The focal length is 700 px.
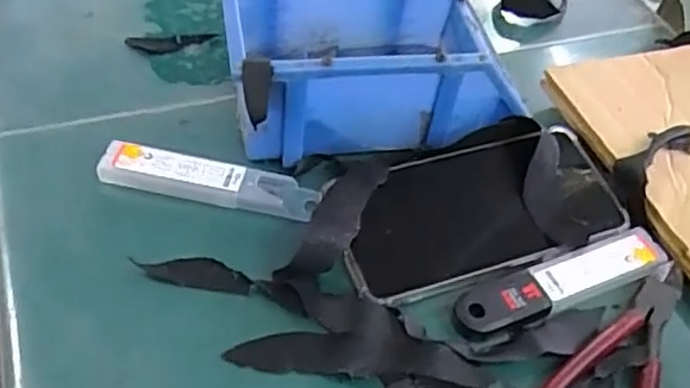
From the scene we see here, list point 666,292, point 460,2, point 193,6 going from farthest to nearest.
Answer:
point 193,6
point 460,2
point 666,292

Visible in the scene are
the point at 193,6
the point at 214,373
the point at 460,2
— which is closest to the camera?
the point at 214,373

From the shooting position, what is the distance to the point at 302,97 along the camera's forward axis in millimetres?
388

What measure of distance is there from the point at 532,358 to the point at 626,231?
4.11 inches

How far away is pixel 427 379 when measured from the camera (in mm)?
329

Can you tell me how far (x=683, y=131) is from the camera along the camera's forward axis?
0.438 m

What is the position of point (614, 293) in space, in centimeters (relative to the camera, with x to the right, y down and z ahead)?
(14.5, 5.3, 37.8)

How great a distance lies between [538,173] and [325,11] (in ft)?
0.591

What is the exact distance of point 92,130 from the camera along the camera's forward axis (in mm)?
431

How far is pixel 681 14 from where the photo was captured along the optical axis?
0.554m

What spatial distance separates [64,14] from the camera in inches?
20.04

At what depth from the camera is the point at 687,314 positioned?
0.373 m

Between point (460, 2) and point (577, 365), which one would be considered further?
point (460, 2)

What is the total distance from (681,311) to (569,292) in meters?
0.061

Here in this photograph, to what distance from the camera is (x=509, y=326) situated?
35.7 centimetres

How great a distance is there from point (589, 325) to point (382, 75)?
170 millimetres

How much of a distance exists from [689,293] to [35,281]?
34.7 cm

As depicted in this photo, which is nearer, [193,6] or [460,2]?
[460,2]

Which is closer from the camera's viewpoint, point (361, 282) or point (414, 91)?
point (361, 282)

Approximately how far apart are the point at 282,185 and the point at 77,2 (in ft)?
0.780

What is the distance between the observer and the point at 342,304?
14.13 inches

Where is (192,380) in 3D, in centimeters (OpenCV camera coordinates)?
(-7.2, 8.7, 33.0)

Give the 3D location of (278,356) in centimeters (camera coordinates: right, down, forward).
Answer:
(-3.2, 7.9, 34.1)
